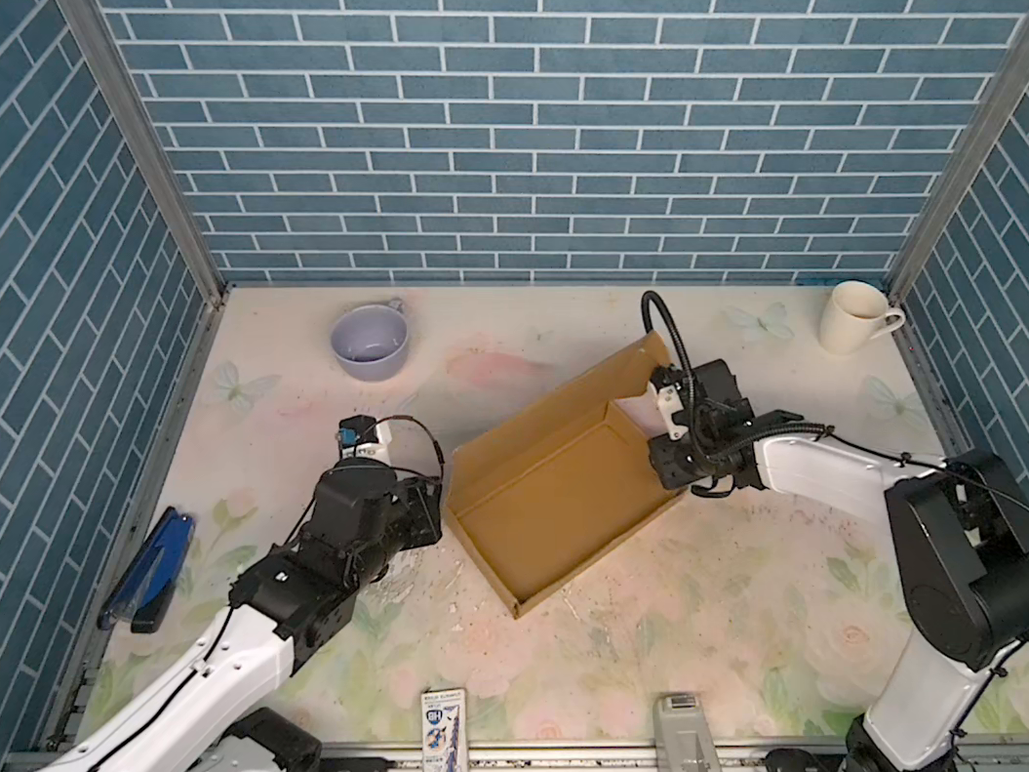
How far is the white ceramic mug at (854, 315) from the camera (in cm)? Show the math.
Physical size ≈ 11.9 cm
Edge pixels: (820, 334), (887, 296)
Apparent size = √((887 − 820)² + (334 − 296)²) = 77 px
Focal length ≈ 720 px
Distance = focal length × physical size / apparent size = 720 × 11.9 / 77 = 111.3 cm
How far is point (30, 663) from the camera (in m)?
0.81
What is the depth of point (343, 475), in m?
0.62
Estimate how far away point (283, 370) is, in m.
1.13
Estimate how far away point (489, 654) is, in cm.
85.1
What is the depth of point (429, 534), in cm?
72.9
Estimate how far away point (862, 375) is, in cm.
112.3
